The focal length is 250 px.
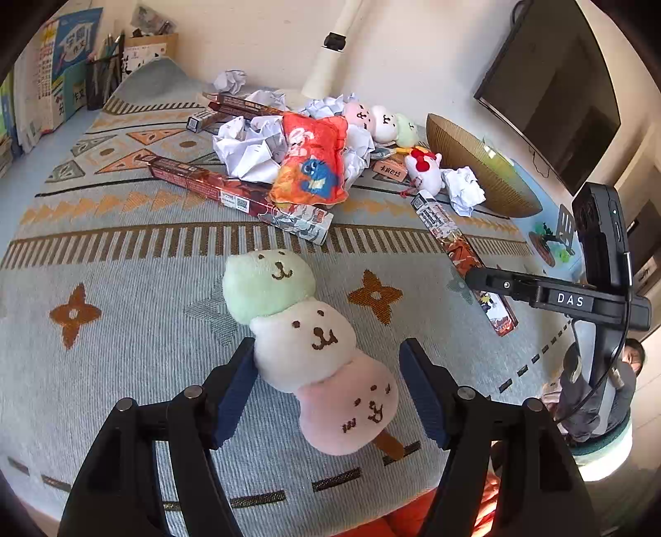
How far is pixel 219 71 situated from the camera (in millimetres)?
320

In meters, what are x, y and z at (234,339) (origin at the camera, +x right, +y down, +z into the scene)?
(-0.049, 0.034, 0.124)

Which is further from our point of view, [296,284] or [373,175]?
[373,175]

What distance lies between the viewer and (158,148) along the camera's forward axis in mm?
193

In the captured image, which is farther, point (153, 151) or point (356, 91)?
point (356, 91)

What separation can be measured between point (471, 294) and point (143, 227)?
0.278 meters

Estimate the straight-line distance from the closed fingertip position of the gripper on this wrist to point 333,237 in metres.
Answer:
0.089

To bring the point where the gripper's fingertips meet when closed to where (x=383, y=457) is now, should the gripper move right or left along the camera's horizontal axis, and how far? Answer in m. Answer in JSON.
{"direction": "right", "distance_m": 0.030}

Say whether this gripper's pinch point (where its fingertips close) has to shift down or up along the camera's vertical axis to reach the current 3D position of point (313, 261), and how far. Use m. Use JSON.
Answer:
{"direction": "up", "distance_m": 0.045}

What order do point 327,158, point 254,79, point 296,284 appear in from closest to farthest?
point 296,284, point 327,158, point 254,79

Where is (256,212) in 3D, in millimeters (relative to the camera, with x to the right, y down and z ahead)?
(-50, -45, 170)

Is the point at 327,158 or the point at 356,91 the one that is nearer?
the point at 327,158

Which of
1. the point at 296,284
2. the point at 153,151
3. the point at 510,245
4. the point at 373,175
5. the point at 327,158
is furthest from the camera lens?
the point at 510,245

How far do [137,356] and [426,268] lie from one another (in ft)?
0.718

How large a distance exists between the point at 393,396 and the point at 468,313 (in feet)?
0.437

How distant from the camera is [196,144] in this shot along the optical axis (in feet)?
0.699

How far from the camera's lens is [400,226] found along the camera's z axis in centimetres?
23.2

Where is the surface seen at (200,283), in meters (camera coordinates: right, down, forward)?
(-0.074, 0.005, 0.135)

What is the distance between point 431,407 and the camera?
0.073 metres

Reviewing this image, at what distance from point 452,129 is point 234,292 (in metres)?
0.539

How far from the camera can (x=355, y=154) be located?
19.7 cm

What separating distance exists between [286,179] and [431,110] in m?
0.551

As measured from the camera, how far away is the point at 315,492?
8.9 centimetres

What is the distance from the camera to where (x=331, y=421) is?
0.293ft

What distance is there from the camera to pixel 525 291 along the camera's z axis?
14.1 centimetres

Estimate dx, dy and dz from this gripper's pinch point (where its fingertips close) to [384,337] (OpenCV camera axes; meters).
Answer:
(0.037, 0.004, 0.025)

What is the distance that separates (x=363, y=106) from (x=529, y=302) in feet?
0.866
